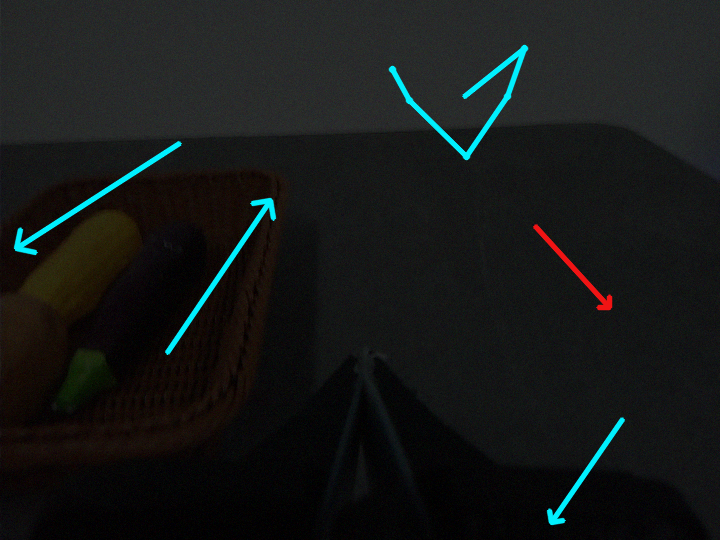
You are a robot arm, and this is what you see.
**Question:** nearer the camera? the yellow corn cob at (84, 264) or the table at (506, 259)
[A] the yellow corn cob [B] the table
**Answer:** A

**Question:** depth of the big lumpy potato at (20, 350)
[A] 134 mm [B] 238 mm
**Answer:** B

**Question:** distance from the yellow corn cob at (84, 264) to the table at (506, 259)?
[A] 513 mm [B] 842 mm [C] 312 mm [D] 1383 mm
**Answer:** C

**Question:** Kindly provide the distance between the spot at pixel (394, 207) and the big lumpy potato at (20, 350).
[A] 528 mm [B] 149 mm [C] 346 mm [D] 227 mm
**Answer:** C

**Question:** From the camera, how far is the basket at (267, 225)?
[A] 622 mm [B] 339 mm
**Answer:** B

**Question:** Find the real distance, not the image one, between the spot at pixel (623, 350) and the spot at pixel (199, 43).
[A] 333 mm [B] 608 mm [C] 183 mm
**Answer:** B

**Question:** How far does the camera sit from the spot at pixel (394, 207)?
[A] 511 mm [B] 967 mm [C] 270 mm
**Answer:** A

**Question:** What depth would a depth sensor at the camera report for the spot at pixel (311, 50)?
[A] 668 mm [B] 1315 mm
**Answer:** A

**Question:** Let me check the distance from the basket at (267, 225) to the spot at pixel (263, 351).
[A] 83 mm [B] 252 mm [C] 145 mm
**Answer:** A

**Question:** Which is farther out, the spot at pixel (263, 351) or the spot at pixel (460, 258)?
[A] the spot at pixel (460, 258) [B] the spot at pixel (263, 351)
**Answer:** A

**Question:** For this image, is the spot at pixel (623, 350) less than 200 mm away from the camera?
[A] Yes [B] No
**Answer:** B

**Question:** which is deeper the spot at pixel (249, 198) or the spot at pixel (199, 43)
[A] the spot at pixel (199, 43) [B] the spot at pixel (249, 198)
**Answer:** A

